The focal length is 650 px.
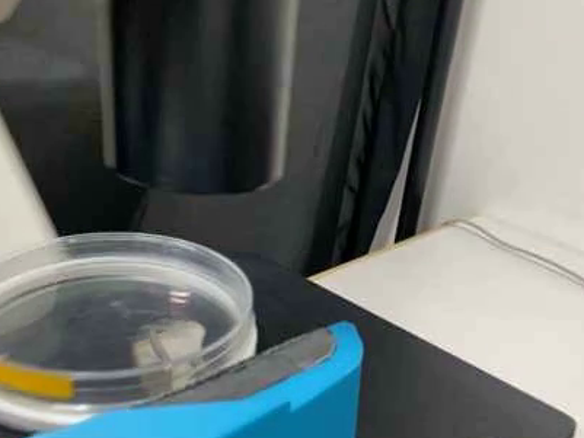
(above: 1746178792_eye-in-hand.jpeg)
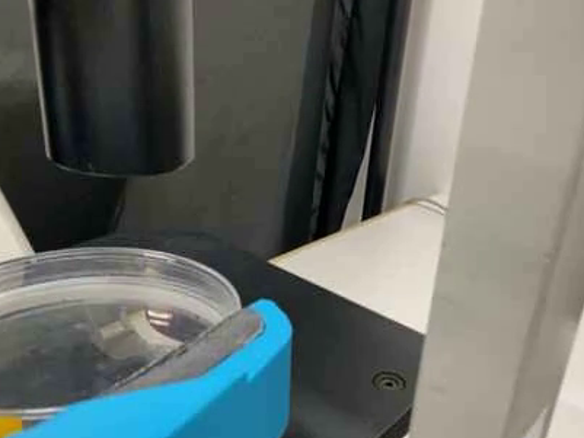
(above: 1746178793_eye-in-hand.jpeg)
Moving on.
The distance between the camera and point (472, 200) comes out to 11.8cm.
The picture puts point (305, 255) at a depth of 74.4cm.
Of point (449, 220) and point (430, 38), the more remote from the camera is point (430, 38).
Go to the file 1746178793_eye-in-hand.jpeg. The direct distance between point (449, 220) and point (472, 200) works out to 0.6cm.
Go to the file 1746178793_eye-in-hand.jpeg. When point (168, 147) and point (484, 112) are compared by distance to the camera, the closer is point (484, 112).
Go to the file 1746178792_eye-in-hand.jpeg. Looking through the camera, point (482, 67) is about 83.4cm away.
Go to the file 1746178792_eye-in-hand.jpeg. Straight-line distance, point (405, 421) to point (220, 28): 13.4cm.
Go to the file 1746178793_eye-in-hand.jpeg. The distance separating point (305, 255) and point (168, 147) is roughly 54.7cm.
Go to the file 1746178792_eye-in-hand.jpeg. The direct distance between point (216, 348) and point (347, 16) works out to 75.0cm.
